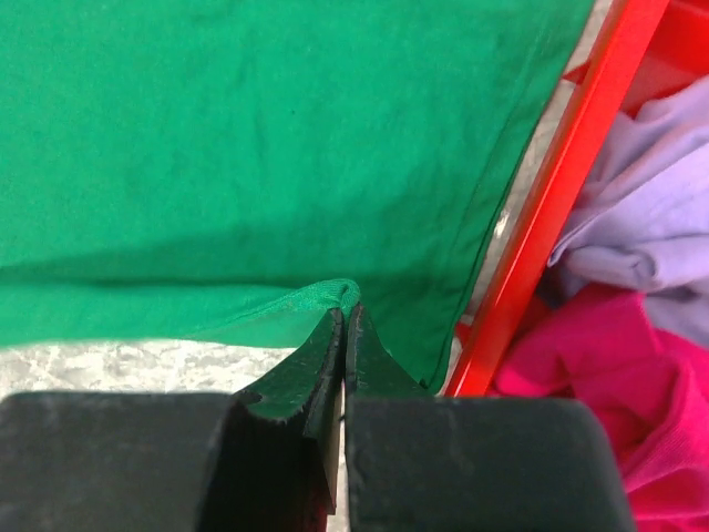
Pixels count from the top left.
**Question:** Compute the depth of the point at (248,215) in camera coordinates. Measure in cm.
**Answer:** ~25.8 cm.

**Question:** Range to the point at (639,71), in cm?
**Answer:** ~22.7 cm.

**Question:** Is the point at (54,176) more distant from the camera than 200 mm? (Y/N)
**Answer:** Y.

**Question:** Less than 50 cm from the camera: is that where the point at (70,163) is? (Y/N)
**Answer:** Y.

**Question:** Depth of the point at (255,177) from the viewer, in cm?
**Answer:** ~25.4 cm.

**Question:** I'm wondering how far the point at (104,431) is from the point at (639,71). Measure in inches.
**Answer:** ~11.0 in.

